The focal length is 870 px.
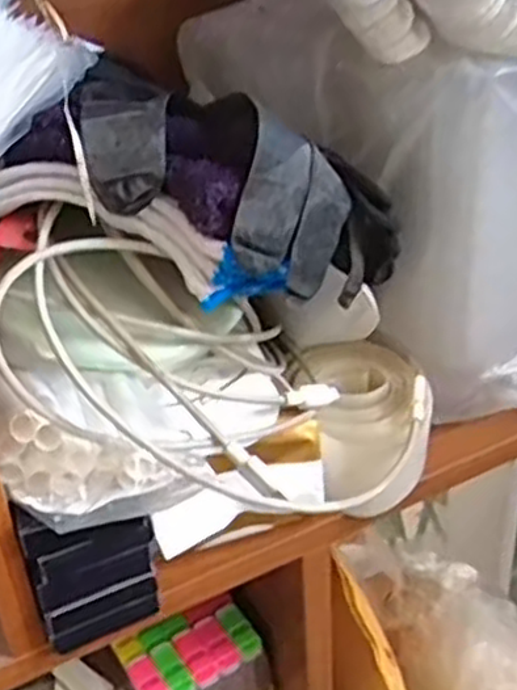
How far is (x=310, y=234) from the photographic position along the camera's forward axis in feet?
1.22

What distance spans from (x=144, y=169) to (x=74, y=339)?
8.1cm

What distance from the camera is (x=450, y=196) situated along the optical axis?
423 mm

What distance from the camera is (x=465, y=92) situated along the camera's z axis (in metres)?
0.39

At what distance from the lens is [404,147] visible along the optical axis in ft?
1.34

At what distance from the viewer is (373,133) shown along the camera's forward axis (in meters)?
0.41

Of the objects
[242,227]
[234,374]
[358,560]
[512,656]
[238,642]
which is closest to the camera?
[242,227]

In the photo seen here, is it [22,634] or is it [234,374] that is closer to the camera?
[22,634]

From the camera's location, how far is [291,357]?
470 millimetres

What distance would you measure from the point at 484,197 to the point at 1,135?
0.22 meters

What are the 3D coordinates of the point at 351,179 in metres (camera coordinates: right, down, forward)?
(0.039, -0.072, 0.384)

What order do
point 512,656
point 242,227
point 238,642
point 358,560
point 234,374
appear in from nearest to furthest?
point 242,227
point 234,374
point 238,642
point 512,656
point 358,560

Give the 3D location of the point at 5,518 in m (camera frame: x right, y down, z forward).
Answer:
(-0.100, 0.069, 0.333)

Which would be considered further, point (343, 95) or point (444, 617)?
point (444, 617)

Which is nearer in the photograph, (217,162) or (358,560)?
(217,162)

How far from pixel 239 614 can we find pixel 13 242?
0.27 meters

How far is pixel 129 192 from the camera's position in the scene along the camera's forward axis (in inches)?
14.03

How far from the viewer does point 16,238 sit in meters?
0.38

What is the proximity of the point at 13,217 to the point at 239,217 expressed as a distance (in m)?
0.11

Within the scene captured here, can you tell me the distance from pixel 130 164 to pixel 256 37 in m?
0.15

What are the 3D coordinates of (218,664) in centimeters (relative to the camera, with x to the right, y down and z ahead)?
(-2.3, 18.5, 49.5)

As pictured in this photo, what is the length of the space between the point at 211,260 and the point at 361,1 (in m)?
0.14

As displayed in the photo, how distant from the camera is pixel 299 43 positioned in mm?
435
